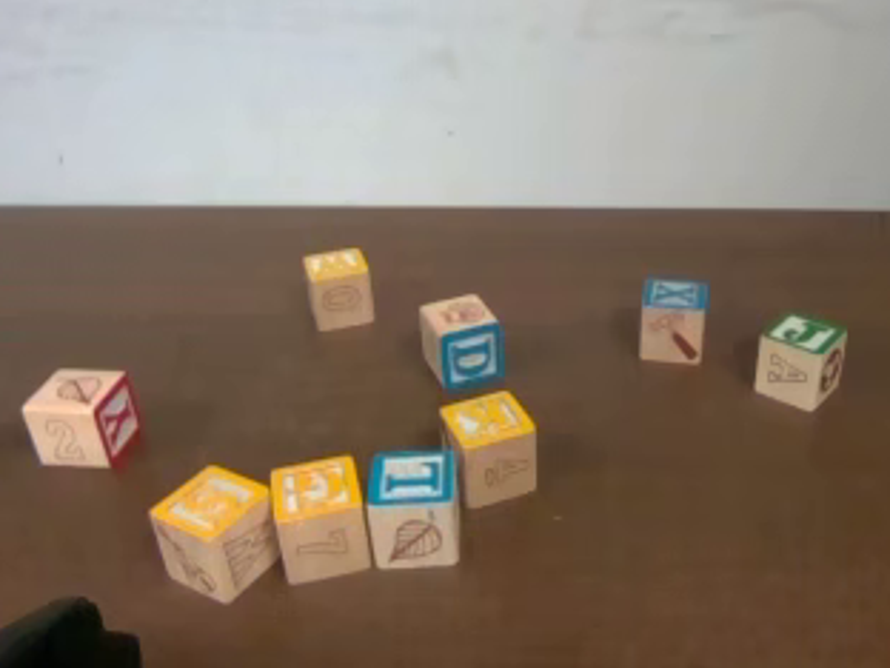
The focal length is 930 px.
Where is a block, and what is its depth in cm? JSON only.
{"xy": [215, 535], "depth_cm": 31.1}
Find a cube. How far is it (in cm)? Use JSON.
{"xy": [81, 415], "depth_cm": 37.4}
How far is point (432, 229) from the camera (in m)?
0.599
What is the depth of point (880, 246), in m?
0.575
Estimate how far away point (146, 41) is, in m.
0.580
